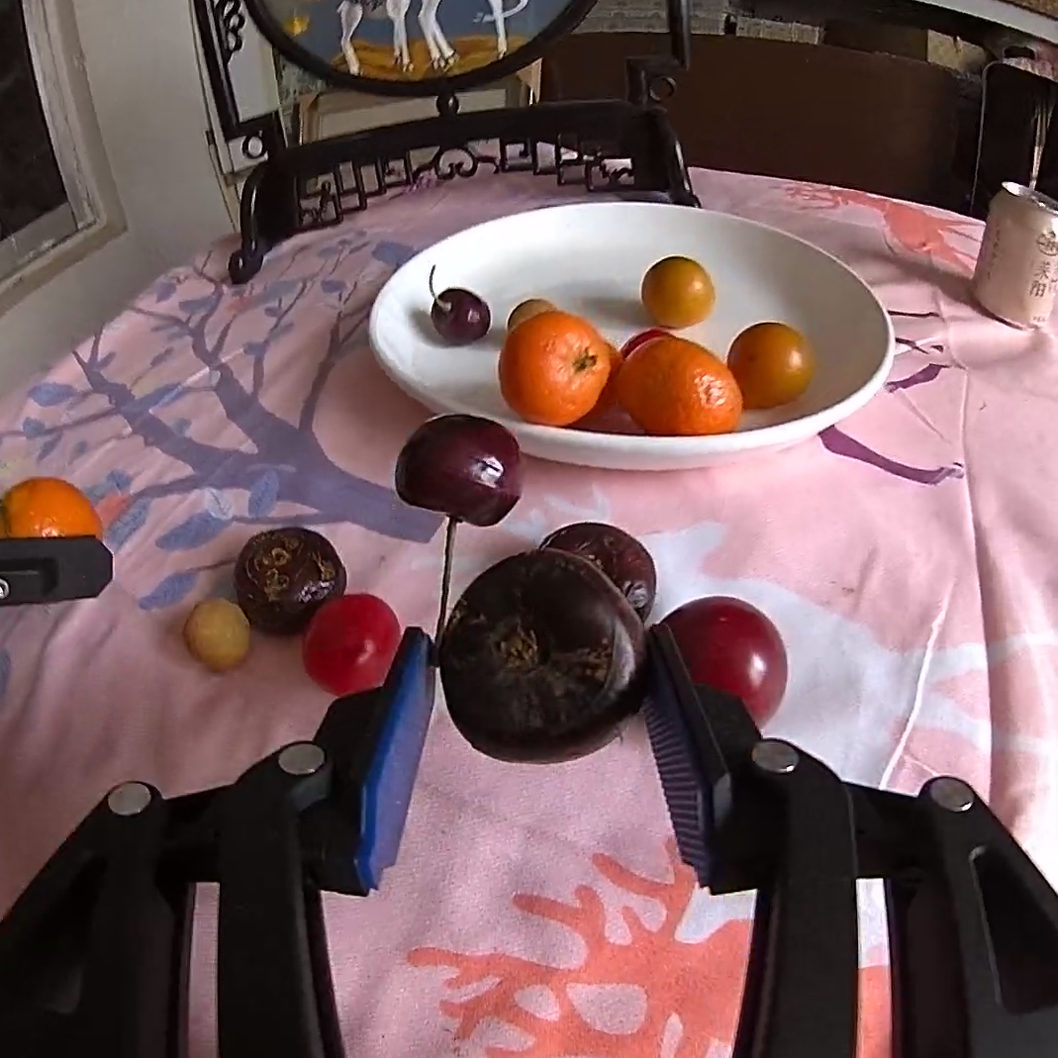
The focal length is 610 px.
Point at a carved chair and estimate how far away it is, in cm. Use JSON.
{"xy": [451, 160], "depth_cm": 46.7}
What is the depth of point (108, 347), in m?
0.39
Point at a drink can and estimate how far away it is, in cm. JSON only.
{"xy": [1025, 254], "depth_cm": 27.5}
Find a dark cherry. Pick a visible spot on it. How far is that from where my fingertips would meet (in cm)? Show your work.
Where the fingertips would meet: pixel (546, 656), depth: about 12.9 cm
Dark cherry: pixel (459, 470), depth: about 13.7 cm
Forward = object depth - fingertip depth = 13.7 - 12.9 = 0.8 cm
Right of the fingertips: about -2.0 cm
Down from the fingertips: about -4.1 cm
Total distance = sqrt(forward^2 + right^2 + down^2) = sqrt(0.8^2 + (-2.0)^2 + (-4.1)^2) = 4.6 cm
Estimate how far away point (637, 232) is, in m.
0.36
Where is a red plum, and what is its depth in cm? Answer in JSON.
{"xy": [732, 653], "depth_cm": 14.0}
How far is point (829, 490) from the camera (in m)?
0.22
